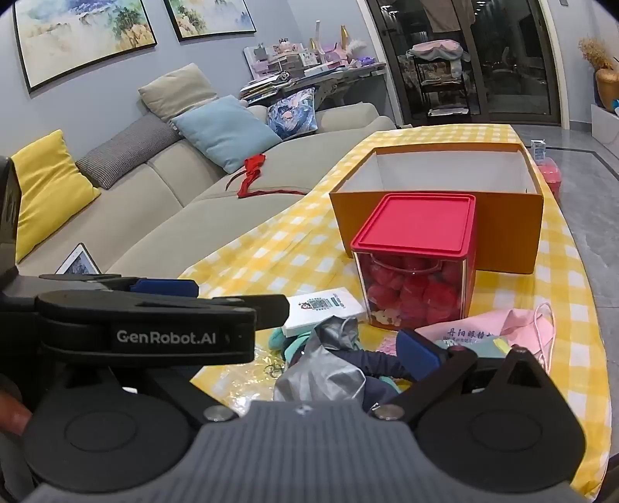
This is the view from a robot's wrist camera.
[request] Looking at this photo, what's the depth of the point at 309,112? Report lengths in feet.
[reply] 4.6 feet.
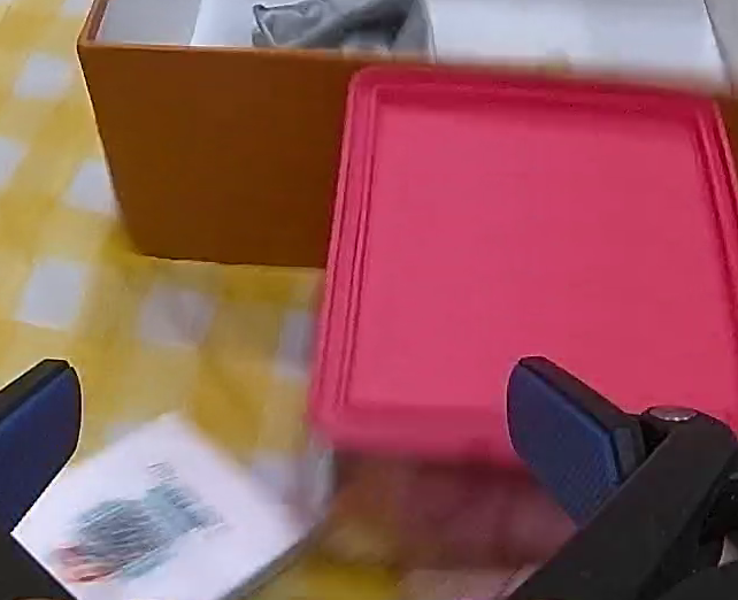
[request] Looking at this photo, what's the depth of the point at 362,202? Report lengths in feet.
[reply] 0.7 feet.
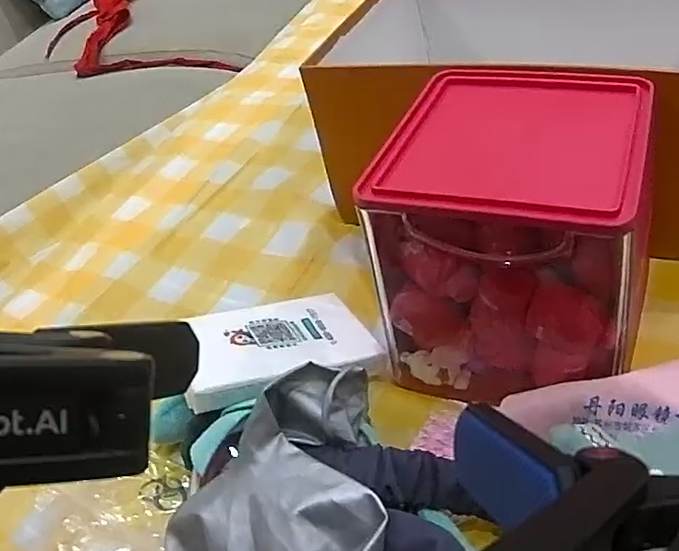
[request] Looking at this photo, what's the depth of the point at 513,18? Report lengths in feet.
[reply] 1.7 feet.
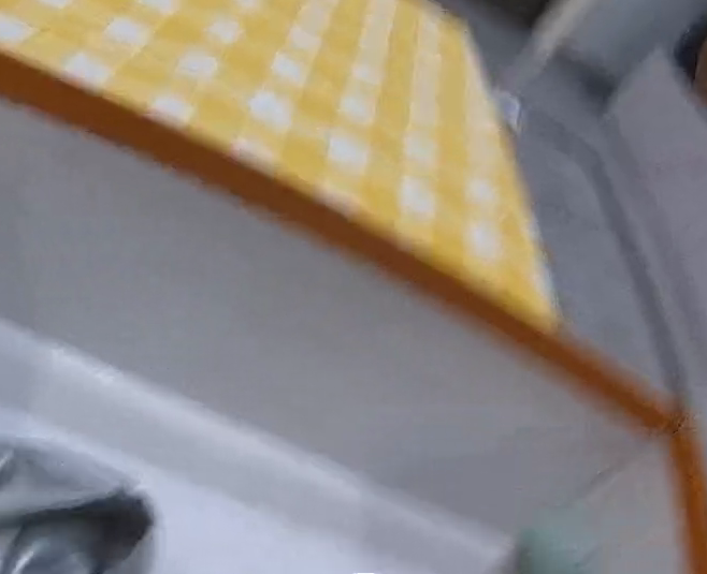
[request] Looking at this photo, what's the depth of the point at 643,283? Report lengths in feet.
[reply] 5.7 feet.
